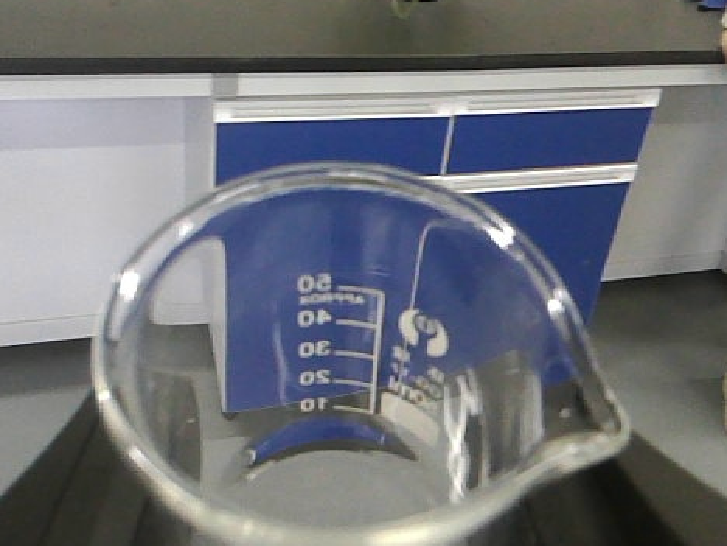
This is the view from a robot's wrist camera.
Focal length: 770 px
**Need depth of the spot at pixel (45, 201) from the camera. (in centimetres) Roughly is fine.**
146

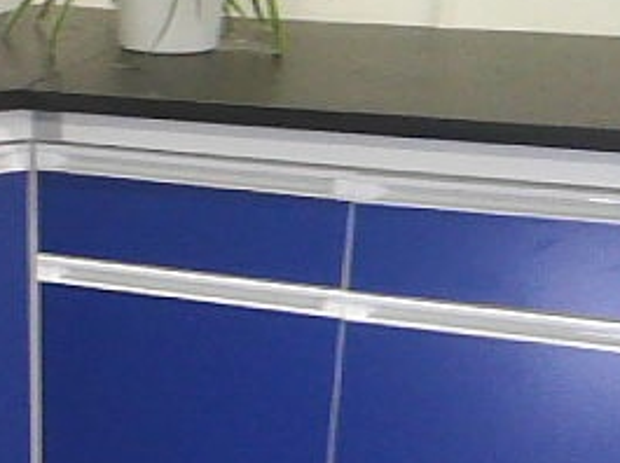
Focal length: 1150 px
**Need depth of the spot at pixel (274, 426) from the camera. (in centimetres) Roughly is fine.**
143

